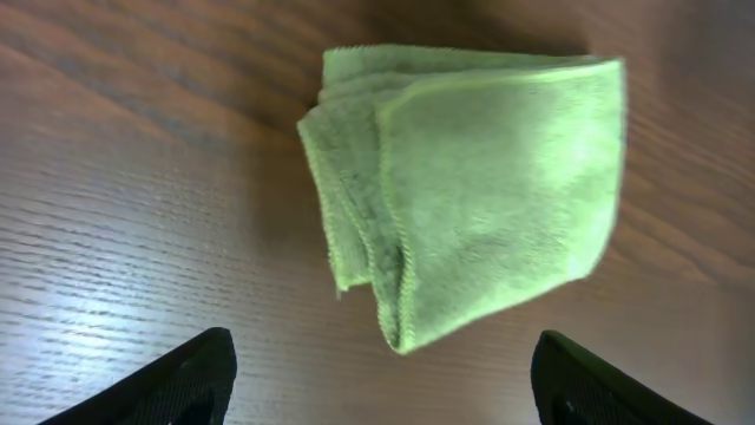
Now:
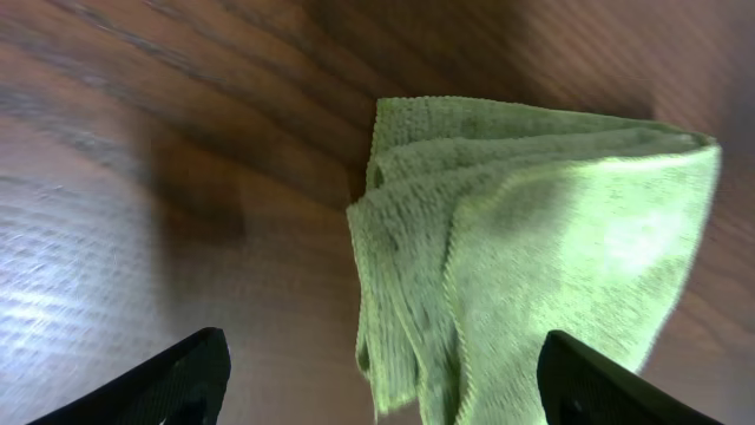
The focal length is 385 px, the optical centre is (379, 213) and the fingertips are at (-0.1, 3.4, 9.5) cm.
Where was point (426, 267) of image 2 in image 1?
[364, 168]
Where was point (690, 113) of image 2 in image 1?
[628, 50]
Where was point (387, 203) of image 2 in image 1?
[322, 114]
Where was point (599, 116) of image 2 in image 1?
[528, 55]
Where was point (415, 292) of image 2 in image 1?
[356, 187]
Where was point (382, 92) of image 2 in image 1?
[330, 47]
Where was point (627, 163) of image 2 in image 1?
[522, 75]
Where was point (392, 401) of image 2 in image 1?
[350, 282]
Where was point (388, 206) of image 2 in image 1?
[322, 116]
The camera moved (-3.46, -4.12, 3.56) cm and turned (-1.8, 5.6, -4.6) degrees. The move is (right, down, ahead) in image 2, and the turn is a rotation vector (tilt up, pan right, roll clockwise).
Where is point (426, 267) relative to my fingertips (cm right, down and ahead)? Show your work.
Match in image 1: (364, 168)
Lens distortion: small
With the camera's turn undone = (364, 168) rotated by (1.8, -5.6, 4.6) degrees = (330, 153)
Disparity in y = 153 - 267 = -114 px
Pixels from centre = 153 - 213 = -60 px
Depth = (focal length * move down - pixels from centre * move ahead) / disparity = (385 * (-4.12) - (-60) * 3.56) / (-114) = (-1586.2 - (-213.6)) / (-114) = -1372.6 / (-114) = 12.0 cm
Right of the camera = (x - centre x) * depth / focal length = (426 - 379) * 12.0 / 385 = 1.5 cm
Down from the camera = (y - centre y) * depth / focal length = (267 - 213) * 12.0 / 385 = 1.7 cm
From the fingertips = (right, down, depth) - fingertips = (1.5, 1.7, 12.0) - (-0.1, 3.4, 9.5) = (1.6, -1.7, 2.5) cm
Would the fingertips close on that exact spot? no
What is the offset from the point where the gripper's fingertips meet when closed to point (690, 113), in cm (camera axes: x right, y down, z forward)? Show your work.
Match in image 1: (628, 50)
Lens distortion: small
With the camera's turn undone = (628, 50) rotated by (1.8, -5.6, 4.6) degrees = (592, 64)
Disparity in x = 592 - 690 = -98 px
Pixels from centre = 592 - 379 = 213 px
Depth = (focal length * move right - pixels from centre * move ahead) / disparity = (385 * (-3.46) - 213 * 3.56) / (-98) = (-1332.1 - 758.28) / (-98) = -2090.38 / (-98) = 21.3 cm
Right of the camera ~ 17.5 cm
Down from the camera ~ -5.6 cm
From the fingertips = (right, down, depth) - fingertips = (17.5, -5.6, 21.3) - (-0.1, 3.4, 9.5) = (17.6, -9.0, 11.8) cm
Would the fingertips close on that exact spot? no
